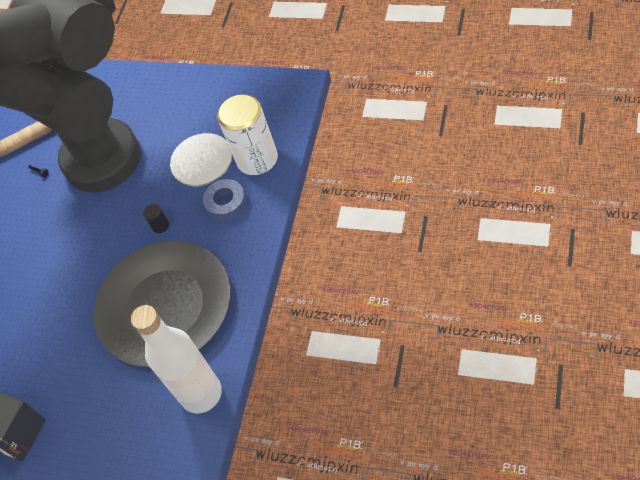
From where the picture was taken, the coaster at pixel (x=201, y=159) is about 145 cm away.
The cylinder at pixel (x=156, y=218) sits 136 cm from the camera.
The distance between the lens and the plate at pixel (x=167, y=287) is 133 cm.
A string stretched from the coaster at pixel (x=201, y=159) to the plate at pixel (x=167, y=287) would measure 23 cm.
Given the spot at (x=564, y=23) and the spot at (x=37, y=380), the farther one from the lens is the spot at (x=564, y=23).
